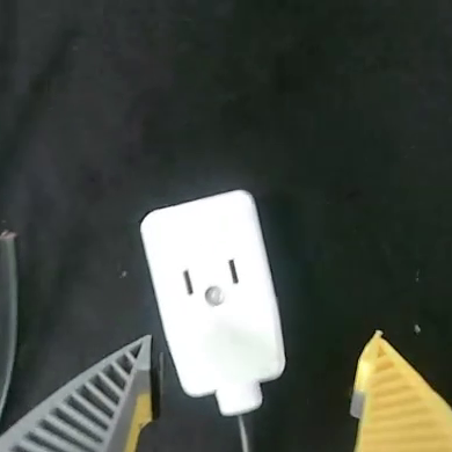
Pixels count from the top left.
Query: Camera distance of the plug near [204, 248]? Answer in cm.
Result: 13.5 centimetres
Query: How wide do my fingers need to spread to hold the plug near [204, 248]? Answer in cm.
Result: 3.0 centimetres
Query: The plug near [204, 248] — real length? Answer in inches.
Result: 2.3 inches
